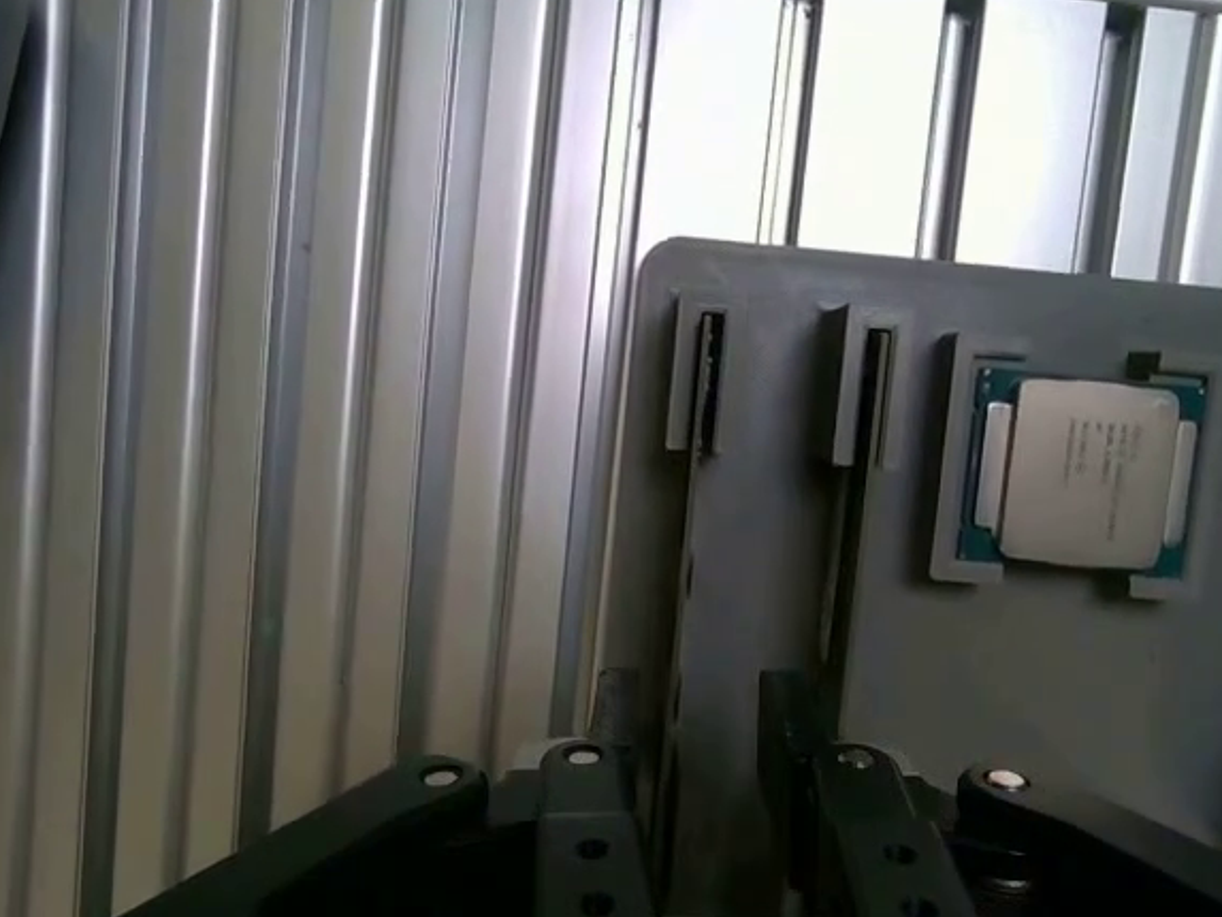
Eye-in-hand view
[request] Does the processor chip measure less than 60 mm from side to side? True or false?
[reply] True
